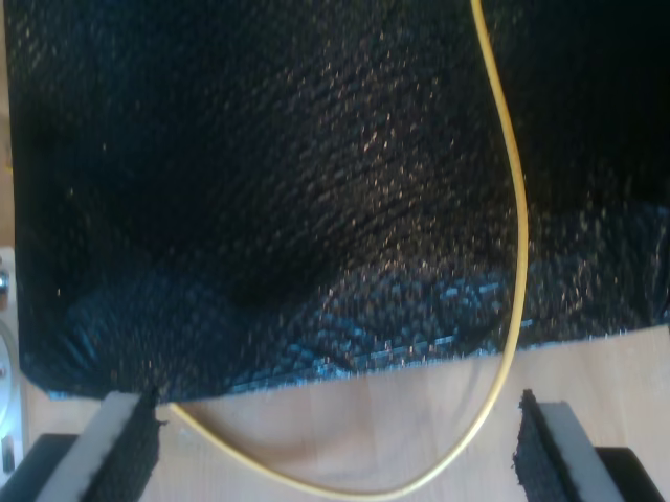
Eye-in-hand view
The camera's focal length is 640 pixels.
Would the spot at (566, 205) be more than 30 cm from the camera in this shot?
Yes.
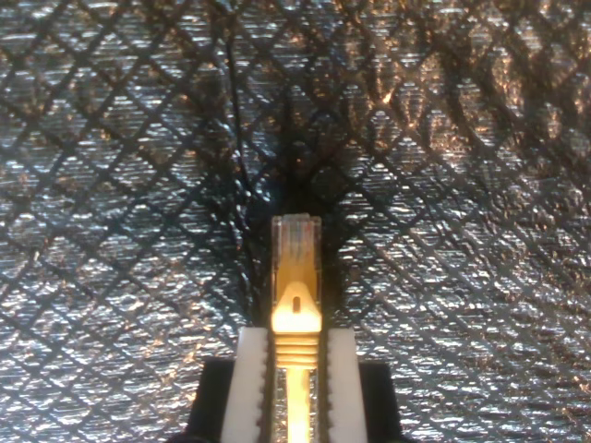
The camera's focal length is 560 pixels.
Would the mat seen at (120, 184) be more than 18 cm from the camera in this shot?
No.
